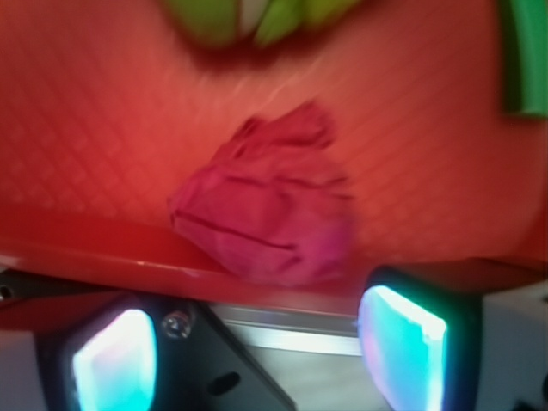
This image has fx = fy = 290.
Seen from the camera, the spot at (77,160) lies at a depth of 9 cm.
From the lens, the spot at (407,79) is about 11 cm away.
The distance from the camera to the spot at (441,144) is 11 cm.
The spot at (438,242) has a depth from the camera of 12 cm.
